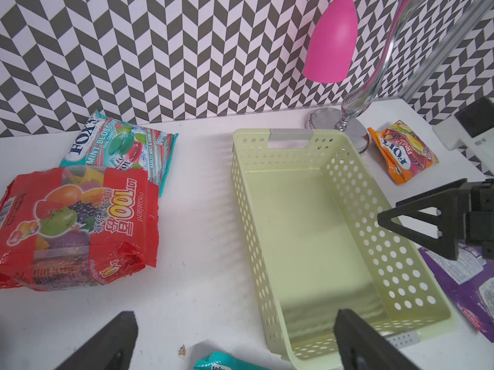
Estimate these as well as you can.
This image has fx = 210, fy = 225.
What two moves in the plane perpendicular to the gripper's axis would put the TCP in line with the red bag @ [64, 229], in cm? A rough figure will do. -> It's 18 cm left and 5 cm down.
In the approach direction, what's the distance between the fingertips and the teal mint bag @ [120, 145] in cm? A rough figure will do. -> Around 30 cm forward.
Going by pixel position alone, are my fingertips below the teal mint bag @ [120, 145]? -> Yes.
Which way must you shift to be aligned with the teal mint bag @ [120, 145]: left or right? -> Left, judging by the image.
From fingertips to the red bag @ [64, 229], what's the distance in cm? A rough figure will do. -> Looks like 23 cm.
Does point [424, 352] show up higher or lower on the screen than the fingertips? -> In the photo, point [424, 352] appears lower than the fingertips.
